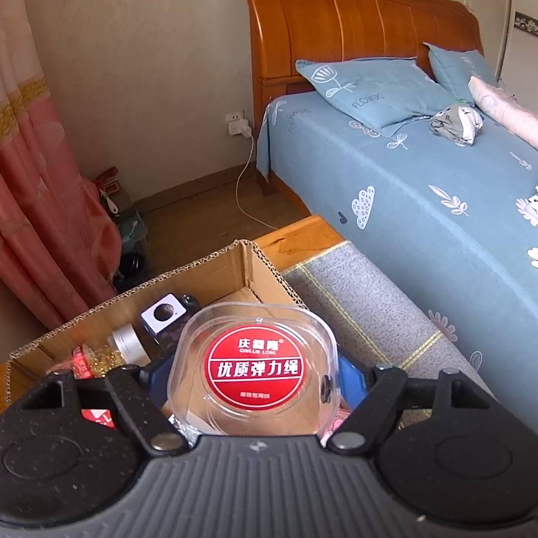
- Report x, y, z in centimetres for the round red label, relative to the camera, with axes x right, y down, z forward.
= (-0.2, 3.4, 12.0)
